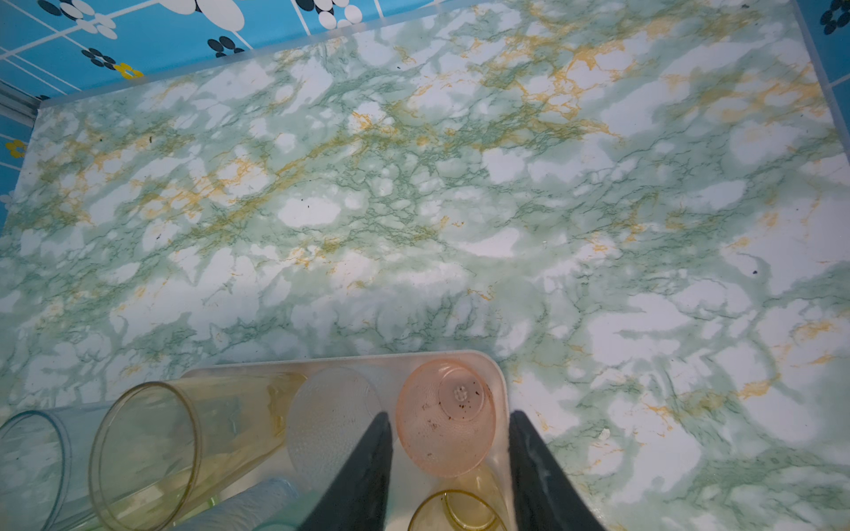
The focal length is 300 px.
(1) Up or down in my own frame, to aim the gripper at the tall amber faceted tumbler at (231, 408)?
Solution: down
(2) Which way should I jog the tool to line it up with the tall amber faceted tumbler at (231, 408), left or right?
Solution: left
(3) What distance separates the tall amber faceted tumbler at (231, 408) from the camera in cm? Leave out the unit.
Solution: 21.4
